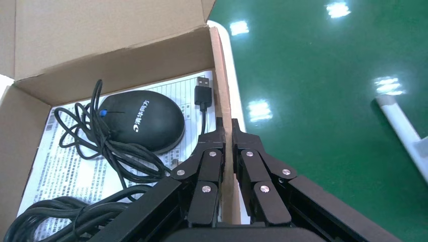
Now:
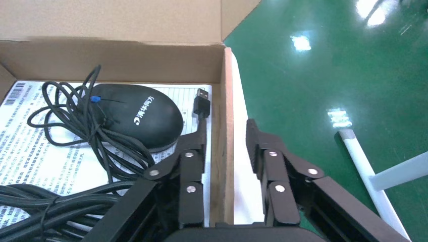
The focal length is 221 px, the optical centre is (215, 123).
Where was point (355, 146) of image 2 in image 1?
[395, 112]
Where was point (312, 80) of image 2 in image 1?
[343, 48]
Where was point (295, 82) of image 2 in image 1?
[323, 52]
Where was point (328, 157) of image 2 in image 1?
[364, 126]
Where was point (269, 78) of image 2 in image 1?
[295, 52]
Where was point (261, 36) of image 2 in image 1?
[284, 8]
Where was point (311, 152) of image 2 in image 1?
[344, 123]
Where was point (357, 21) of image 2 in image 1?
out of view
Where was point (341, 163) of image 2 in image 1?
[379, 131]
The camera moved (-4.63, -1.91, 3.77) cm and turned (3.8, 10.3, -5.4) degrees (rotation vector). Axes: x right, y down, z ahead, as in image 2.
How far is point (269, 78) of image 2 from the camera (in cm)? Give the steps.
Same point in image 1: (295, 52)
Lens distortion: small
Corrected for the turn = (295, 52) rotated by (-3.8, -10.3, 5.4) degrees = (257, 76)
Shift in x = 257 - 269 = -12 px
Pixels from centre = 257 - 215 = 42 px
Depth = (focal length × move right - pixels from centre × move ahead) / shift = (221 × (-4.63) - 42 × 3.77) / (-12) = (-1023.23 - 158.34) / (-12) = -1181.57 / (-12) = 98.5 cm
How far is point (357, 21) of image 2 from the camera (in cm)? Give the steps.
Same point in image 1: out of view, so can't triangulate
Estimated depth ≈ 120.1 cm
